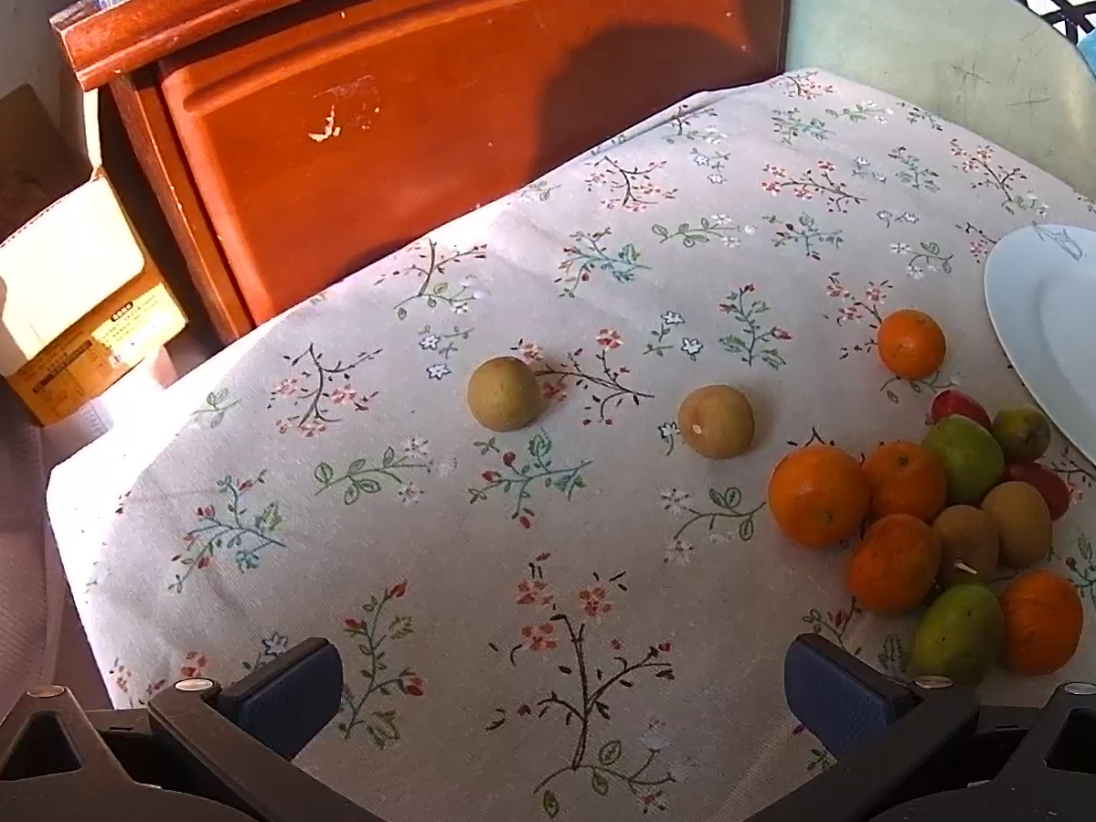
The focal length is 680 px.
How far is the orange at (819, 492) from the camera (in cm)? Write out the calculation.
True size ≈ 3.2 cm
Endpoints: (796, 539), (841, 450)
Size in pixels = √((841 − 796)² + (539 − 450)²) = 100 px
Distance from the camera = focal length × true size / size in pixels = 680 × 3.2 / 100 = 21.8 cm
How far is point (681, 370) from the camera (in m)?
0.27
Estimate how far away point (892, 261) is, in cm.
30.9
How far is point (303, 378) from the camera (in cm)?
28.1
